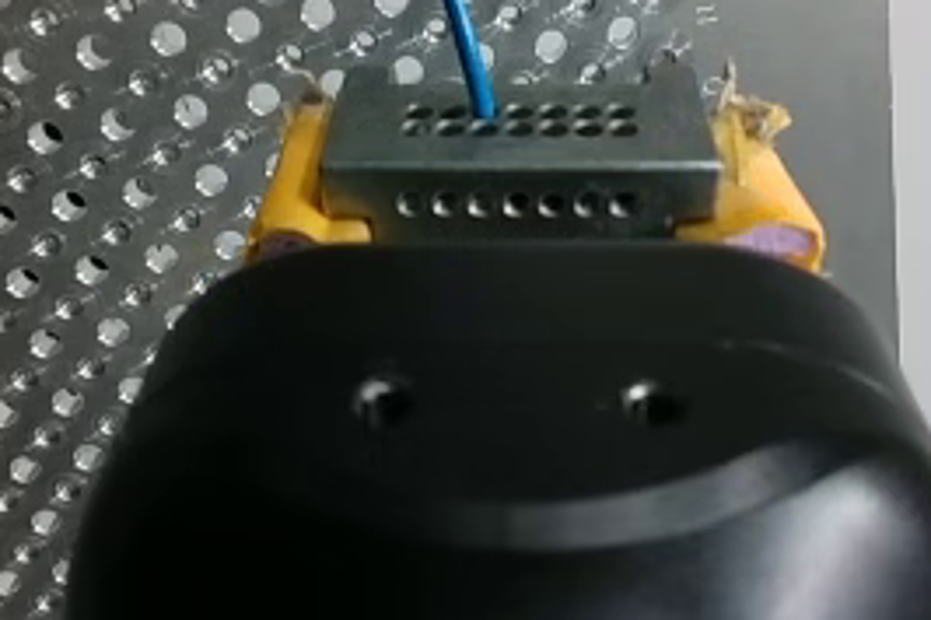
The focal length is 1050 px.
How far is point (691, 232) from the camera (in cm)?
12.9
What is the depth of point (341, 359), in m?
0.076
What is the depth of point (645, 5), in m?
0.284
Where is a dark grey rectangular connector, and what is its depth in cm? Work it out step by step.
Pixel: (593, 166)
Edges: (323, 156), (715, 152)
Apparent size = √((715 − 323)² + (156 − 152)²) = 392 px
Real size ≈ 4.8 cm
Distance = focal length × real size ÷ apparent size = 1050 × 4.8 ÷ 392 = 12.9 cm
